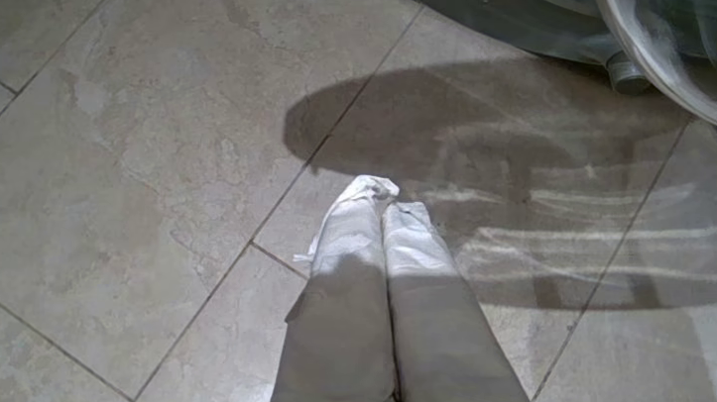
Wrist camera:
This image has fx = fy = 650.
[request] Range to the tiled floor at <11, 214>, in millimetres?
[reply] about 723 mm
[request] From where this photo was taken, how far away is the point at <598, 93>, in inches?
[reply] about 31.1 in
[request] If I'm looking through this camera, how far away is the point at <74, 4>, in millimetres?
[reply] about 827 mm
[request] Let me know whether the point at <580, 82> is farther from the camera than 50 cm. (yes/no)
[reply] yes
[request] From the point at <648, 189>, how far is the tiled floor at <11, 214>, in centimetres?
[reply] about 73.5 cm
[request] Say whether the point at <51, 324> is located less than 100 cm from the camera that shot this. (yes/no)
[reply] yes
